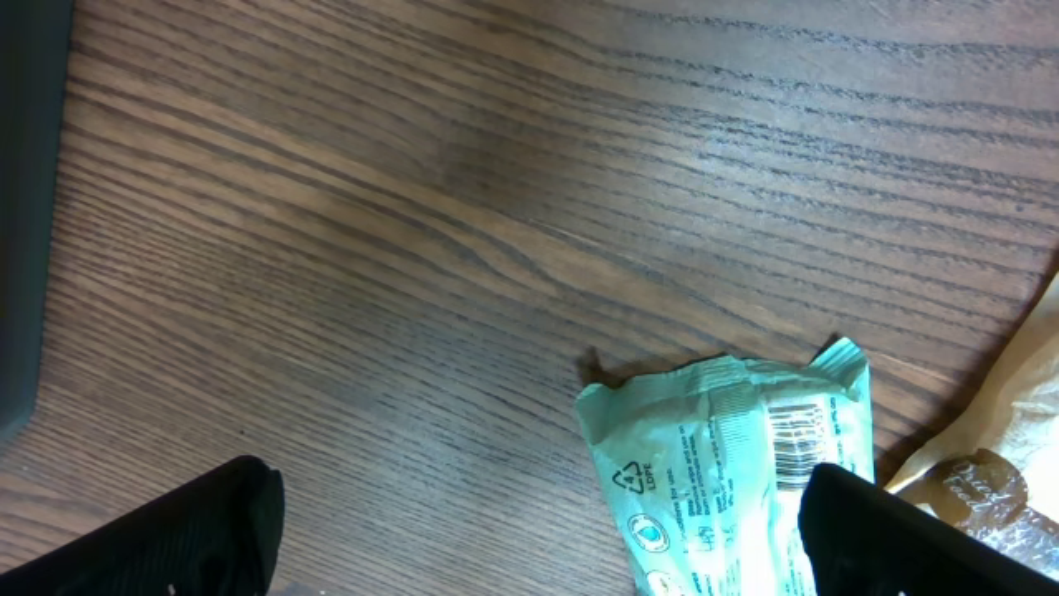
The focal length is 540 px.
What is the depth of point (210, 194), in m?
0.165
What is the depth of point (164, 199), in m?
0.168
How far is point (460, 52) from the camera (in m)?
0.146
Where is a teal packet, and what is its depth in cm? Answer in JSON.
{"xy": [712, 436], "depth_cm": 14.6}
